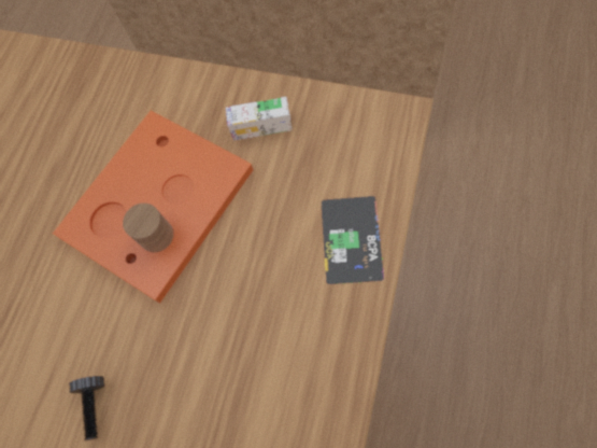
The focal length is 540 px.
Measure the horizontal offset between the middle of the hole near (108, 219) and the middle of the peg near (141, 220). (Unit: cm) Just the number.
5.3
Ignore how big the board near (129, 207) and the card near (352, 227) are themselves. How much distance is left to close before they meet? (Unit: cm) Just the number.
7.9
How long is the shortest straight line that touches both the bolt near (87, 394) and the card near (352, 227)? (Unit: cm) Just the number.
21.6
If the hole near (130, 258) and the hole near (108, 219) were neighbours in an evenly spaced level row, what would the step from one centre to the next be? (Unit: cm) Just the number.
4.9
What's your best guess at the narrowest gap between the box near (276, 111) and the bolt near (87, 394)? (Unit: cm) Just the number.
26.0
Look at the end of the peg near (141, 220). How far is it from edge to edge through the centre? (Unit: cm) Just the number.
3.4
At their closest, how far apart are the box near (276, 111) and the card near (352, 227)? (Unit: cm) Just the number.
8.7
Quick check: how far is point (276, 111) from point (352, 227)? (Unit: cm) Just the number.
13.9
